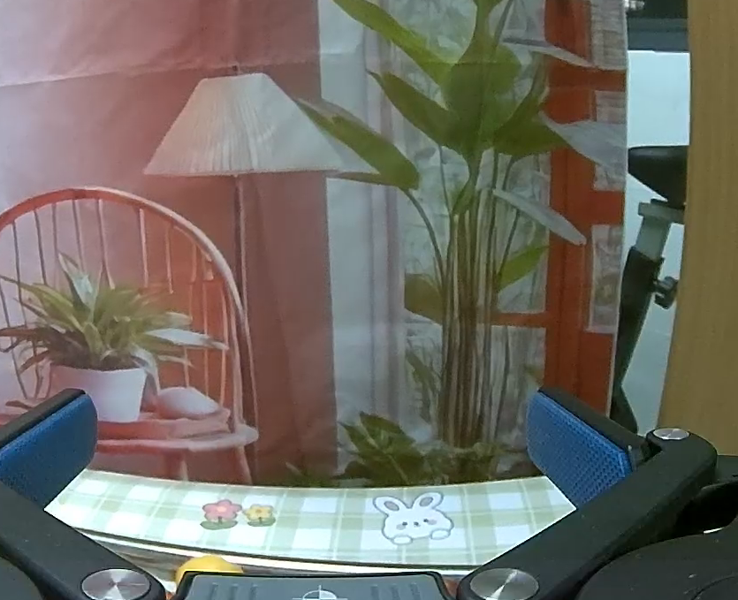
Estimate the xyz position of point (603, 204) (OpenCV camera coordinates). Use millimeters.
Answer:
(297, -115, 797)

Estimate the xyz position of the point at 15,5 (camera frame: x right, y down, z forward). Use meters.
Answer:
(-0.440, -0.364, 0.686)

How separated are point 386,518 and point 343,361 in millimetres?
257

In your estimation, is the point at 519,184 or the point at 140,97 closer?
the point at 140,97

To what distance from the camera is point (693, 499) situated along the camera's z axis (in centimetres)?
7.9

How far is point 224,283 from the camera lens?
2.672 ft

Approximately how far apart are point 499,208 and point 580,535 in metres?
0.752

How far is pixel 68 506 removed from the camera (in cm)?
64.6

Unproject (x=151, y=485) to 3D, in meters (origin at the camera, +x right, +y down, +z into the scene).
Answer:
(-0.240, 0.213, 0.700)

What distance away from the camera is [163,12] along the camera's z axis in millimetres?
702

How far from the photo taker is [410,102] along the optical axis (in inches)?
29.64

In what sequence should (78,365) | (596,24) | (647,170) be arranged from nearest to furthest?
(596,24), (78,365), (647,170)

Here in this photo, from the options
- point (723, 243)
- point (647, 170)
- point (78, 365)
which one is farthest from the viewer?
point (647, 170)

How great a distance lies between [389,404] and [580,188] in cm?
37.1

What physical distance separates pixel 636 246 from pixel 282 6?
2.321ft

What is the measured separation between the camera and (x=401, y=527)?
0.633m

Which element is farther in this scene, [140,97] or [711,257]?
[140,97]

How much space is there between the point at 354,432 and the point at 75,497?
0.380 meters

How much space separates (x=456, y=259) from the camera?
813mm

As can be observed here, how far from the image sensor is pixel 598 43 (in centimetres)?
73.5

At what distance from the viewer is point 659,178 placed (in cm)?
97.6

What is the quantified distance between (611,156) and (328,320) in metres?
0.412
